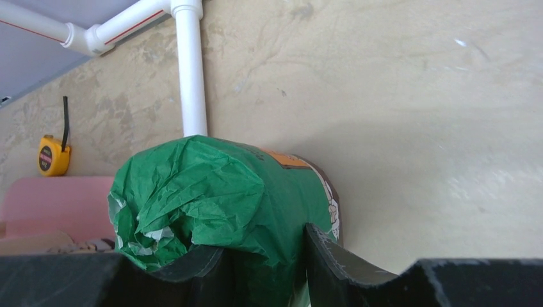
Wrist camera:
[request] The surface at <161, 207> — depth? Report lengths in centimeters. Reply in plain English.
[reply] 11.4 centimeters or so.
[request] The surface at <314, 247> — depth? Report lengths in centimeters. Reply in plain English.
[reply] 10.1 centimeters or so.
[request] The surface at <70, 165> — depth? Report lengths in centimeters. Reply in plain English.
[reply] 43.0 centimeters or so.
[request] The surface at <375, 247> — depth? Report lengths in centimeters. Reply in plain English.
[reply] 22.5 centimeters or so.
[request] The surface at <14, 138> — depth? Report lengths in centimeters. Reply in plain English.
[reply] 52.1 centimeters or so.
